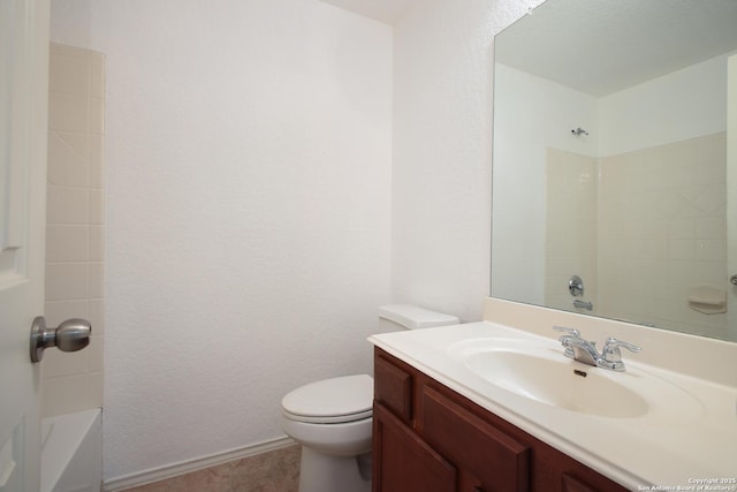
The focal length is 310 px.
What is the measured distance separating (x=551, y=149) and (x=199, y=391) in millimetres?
1801

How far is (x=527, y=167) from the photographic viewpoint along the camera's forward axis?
3.84ft

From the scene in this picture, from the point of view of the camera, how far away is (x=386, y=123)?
187 centimetres

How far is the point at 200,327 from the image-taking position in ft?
4.75

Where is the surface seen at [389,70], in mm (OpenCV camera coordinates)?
(130, -1069, 1885)

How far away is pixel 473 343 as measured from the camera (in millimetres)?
943

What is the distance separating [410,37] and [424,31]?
13 centimetres

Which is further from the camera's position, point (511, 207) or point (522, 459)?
point (511, 207)

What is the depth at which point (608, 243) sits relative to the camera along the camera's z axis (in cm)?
90

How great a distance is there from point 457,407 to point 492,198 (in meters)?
0.84

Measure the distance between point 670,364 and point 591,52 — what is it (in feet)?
3.02

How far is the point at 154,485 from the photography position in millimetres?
1337

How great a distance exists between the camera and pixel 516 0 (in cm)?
115

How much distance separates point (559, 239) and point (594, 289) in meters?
0.20

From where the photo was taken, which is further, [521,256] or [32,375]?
[521,256]

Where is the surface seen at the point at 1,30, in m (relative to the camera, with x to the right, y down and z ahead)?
(-0.45, -0.27, 0.38)

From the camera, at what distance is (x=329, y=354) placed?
172 centimetres

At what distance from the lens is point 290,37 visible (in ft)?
5.31

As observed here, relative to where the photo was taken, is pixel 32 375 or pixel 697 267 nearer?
pixel 32 375

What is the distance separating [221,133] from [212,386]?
3.97 feet

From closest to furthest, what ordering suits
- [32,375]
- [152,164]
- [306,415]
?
[32,375], [306,415], [152,164]

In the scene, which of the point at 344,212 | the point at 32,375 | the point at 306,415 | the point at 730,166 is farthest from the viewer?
the point at 344,212

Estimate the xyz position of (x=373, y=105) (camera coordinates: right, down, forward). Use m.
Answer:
(0.03, -0.84, 1.84)
